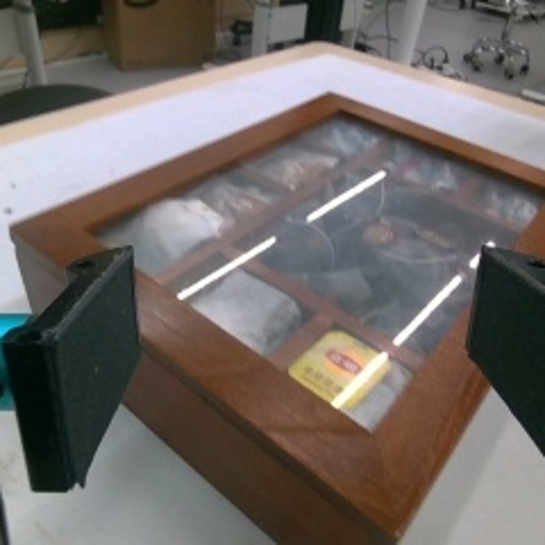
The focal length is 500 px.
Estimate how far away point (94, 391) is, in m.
0.082
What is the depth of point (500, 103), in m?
0.599
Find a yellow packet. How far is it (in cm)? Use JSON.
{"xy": [339, 369], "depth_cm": 18.2}
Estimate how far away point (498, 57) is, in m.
2.975
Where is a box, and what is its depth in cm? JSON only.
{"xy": [305, 232], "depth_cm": 25.0}
